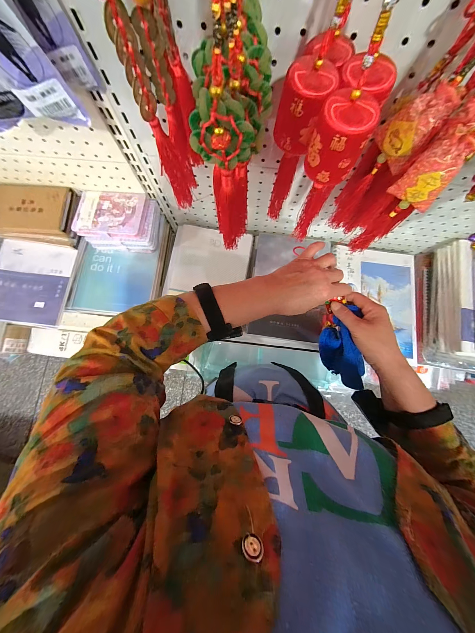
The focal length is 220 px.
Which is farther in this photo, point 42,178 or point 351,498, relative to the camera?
point 42,178

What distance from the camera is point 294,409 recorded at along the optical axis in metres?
0.278

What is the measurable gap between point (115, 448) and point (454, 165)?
37.7 cm

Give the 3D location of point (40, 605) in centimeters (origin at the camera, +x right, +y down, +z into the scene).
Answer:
(-9.6, 14.1, 10.9)

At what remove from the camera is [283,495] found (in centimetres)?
19.3

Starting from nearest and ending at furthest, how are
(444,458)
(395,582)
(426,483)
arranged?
(395,582), (426,483), (444,458)

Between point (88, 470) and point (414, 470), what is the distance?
300 mm

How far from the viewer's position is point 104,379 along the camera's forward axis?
0.665 feet

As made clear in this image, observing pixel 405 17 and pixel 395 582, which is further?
pixel 405 17

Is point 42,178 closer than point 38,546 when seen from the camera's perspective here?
No

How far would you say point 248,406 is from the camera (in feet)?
0.903

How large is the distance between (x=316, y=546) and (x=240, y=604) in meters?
0.066

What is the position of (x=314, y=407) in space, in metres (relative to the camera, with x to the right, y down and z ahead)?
(0.127, 0.149, 0.370)

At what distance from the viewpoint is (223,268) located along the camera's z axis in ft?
1.768

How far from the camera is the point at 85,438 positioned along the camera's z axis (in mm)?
173

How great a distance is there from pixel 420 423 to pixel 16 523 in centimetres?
43.2

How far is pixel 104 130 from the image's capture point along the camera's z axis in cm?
35.7

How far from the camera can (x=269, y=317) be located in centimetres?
52.7

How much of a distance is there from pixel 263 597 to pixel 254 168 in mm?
498

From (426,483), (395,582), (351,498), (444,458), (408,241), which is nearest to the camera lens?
(395,582)

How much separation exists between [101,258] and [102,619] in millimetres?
581

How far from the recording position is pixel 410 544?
17.6cm

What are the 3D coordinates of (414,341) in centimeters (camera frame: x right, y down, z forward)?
(42.8, 6.1, 54.3)
